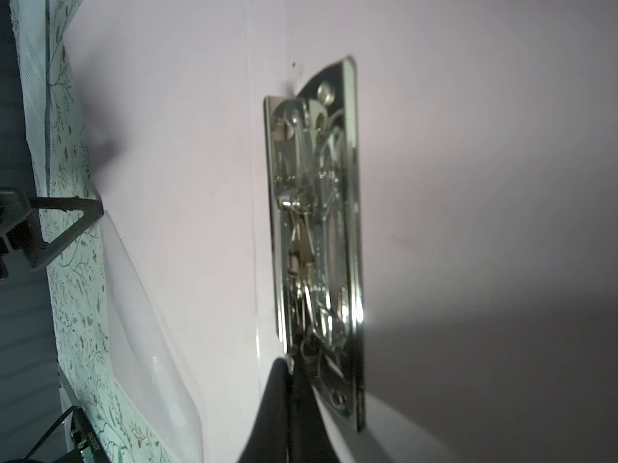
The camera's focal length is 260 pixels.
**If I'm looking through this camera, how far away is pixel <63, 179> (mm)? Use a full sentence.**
Seen from the camera, pixel <63, 179> lies at a depth of 321 mm.

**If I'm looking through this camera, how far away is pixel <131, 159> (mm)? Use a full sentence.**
Seen from the camera, pixel <131, 159> lies at a depth of 166 mm.

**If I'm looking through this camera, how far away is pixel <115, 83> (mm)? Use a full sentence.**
Seen from the camera, pixel <115, 83> lies at a depth of 170 mm.

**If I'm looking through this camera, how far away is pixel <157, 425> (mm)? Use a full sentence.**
Seen from the camera, pixel <157, 425> lies at a depth of 207 mm.

